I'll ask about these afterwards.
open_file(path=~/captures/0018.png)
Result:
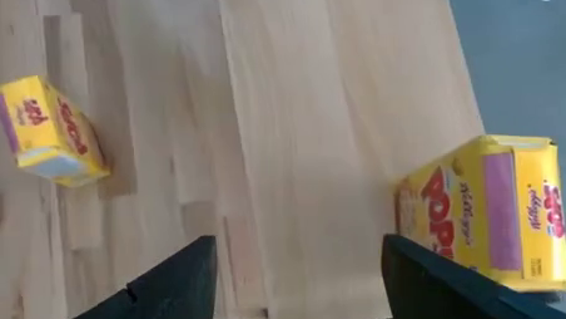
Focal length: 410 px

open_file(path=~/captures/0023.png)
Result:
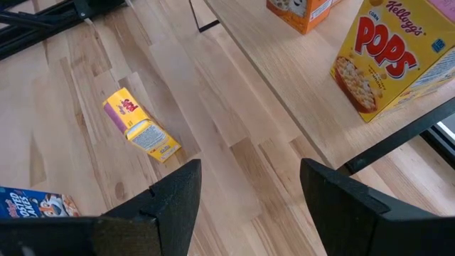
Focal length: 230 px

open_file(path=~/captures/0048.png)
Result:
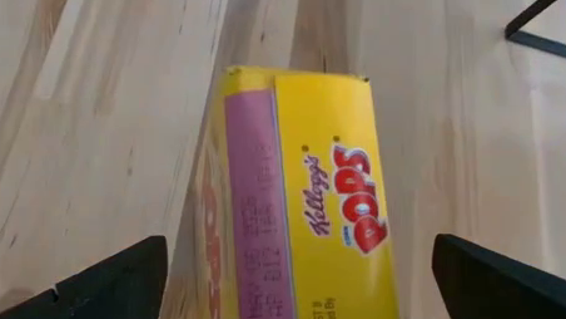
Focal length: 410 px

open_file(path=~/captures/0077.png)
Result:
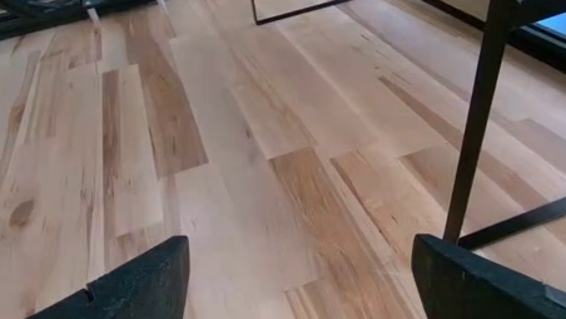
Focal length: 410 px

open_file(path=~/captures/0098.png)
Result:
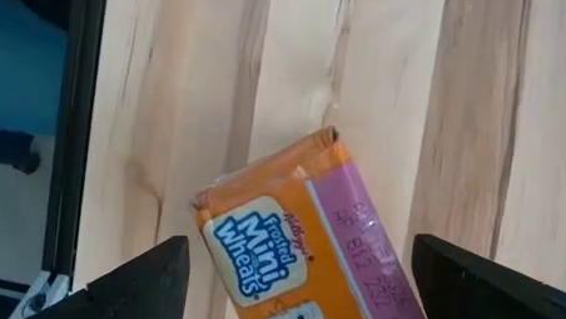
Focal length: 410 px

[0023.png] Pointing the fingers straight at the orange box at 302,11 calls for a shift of 7.1cm right and 9.0cm up.
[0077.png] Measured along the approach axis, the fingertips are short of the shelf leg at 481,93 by 7.3cm.
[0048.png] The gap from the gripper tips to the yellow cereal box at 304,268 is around 2.4cm.
